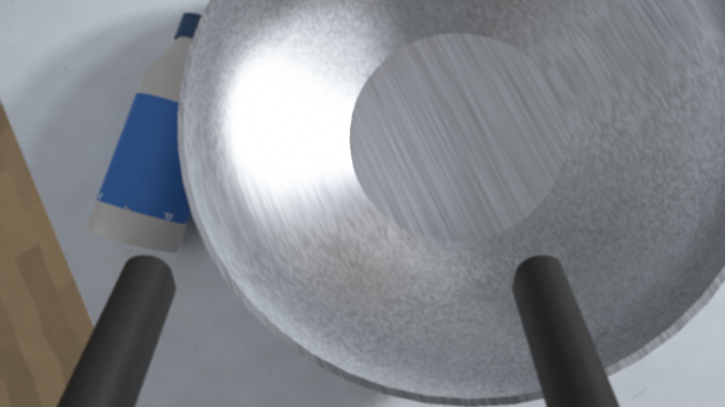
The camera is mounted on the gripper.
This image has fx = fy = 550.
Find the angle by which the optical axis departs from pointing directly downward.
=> 13°
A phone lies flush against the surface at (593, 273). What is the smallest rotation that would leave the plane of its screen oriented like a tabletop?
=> 42°
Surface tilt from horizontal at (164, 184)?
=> 45°
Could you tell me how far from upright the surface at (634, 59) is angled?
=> 48°
